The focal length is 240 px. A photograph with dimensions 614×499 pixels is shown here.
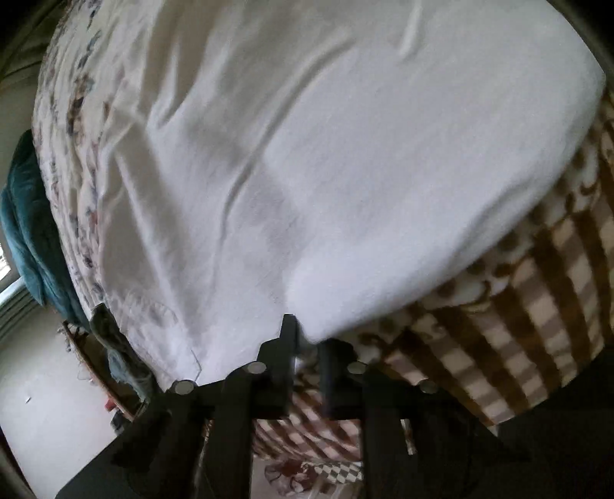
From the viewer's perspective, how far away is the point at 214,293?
14.5 cm

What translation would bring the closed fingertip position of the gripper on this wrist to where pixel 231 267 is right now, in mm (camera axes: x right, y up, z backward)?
(-44, 32, -1)

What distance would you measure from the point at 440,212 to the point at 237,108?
101 mm

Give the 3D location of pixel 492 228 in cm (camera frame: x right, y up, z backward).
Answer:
(6.5, 1.1, -6.4)

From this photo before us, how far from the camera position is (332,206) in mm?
93

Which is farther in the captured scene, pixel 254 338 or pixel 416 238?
pixel 254 338

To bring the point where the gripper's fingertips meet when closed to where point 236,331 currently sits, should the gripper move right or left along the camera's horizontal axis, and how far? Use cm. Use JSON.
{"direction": "left", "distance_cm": 4.7}

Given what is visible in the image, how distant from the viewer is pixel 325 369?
82 mm

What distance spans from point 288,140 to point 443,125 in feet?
0.206

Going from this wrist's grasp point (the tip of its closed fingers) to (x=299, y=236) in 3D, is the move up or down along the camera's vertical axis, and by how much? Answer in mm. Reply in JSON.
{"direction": "up", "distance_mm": 47}

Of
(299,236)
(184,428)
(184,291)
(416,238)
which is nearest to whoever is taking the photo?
(184,428)

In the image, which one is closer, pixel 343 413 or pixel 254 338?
pixel 343 413

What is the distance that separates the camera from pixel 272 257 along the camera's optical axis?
116mm

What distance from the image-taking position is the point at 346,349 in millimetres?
92

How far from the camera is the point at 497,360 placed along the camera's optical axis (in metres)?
0.083

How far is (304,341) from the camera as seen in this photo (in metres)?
0.111

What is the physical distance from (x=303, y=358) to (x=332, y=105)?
0.125 metres

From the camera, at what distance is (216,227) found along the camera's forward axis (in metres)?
0.125

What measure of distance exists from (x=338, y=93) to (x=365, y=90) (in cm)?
1.1

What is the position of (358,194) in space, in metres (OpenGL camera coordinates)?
(0.020, 0.025, -0.086)

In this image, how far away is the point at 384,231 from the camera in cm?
8.4

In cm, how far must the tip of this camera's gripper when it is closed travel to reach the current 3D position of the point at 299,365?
2.7

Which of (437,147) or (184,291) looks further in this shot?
(184,291)

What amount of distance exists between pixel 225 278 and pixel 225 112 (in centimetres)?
9.4

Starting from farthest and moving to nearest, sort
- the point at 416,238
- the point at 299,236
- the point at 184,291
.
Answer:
the point at 184,291, the point at 299,236, the point at 416,238

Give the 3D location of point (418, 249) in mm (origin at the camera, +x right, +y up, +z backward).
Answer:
(39, 4, -76)

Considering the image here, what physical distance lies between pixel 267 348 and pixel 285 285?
34 millimetres
